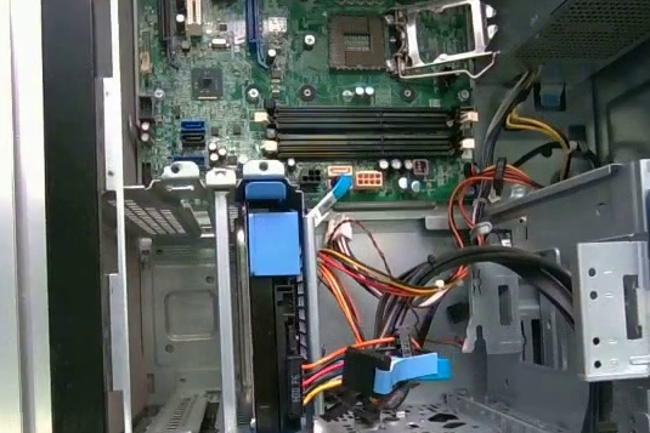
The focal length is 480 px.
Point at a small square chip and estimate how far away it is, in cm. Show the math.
Position in the image: (356, 36)
Edges: (329, 42), (384, 42)
Span in the image = 384 - 329 = 55 px
Actual span: about 4.1 cm
Depth = focal length * actual span / span in the image = 480 * 4.1 / 55 = 35.8 cm
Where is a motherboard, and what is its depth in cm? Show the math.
Position in the image: (267, 70)
Edges: (140, 94), (470, 94)
Span in the image = 470 - 140 = 330 px
Actual span: about 24.1 cm
Depth = focal length * actual span / span in the image = 480 * 24.1 / 330 = 35.1 cm
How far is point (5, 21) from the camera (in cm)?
34.6
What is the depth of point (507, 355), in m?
0.332
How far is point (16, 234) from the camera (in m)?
0.342
